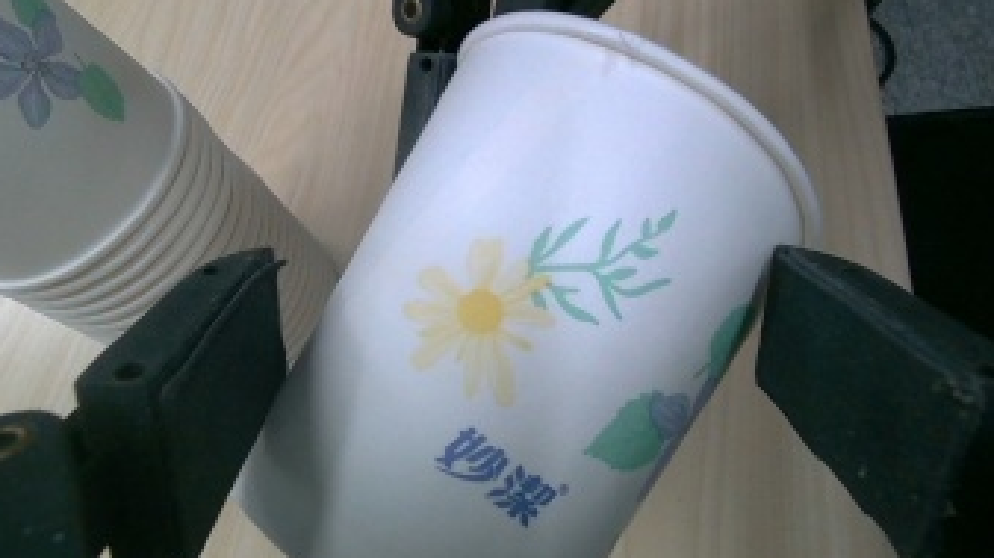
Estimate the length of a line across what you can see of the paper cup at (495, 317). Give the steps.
Real size ≈ 5.0 cm
Edges: (361, 247), (690, 420)
Apparent size = √((690 - 361)² + (420 - 247)²) = 372 px
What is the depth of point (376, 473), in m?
0.078
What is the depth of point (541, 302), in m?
0.077
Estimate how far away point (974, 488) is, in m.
0.061
